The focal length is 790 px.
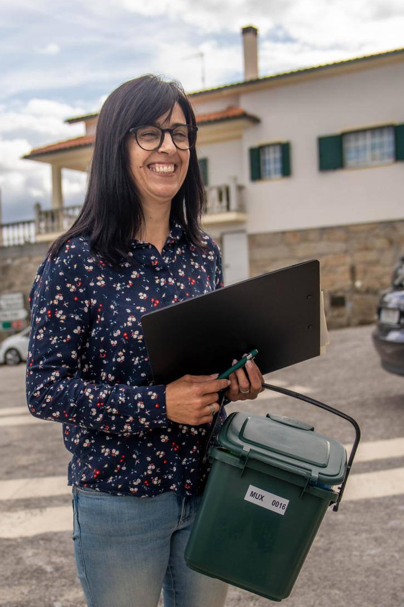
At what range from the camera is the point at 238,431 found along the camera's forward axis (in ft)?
6.20

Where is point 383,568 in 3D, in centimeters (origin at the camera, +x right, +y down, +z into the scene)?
(94, 137, 405)

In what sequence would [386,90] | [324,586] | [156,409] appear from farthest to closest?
[386,90] → [324,586] → [156,409]

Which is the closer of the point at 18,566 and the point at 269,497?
the point at 269,497

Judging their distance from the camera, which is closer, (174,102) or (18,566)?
(174,102)

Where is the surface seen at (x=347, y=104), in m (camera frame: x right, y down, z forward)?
(3.93, -5.38, 22.69)

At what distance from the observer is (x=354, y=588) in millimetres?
3799

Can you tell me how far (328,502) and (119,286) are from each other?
2.38ft

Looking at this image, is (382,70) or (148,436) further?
(382,70)

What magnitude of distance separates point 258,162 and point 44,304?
883 inches

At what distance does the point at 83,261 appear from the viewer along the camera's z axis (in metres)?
1.90

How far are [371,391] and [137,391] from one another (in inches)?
299

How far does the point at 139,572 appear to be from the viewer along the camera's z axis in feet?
6.07

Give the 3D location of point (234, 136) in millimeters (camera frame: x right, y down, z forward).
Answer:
(930, -4983, 24617)

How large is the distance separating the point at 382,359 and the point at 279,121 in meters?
16.6

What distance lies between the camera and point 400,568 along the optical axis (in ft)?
13.2

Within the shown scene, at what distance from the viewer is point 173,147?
203 cm

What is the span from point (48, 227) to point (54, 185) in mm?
1420

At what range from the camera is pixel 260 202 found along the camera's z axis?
78.4ft

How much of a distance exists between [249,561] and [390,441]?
5.14 m

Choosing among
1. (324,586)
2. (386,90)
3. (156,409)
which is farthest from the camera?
(386,90)

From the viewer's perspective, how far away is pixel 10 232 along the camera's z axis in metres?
28.2

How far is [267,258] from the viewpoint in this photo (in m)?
23.8
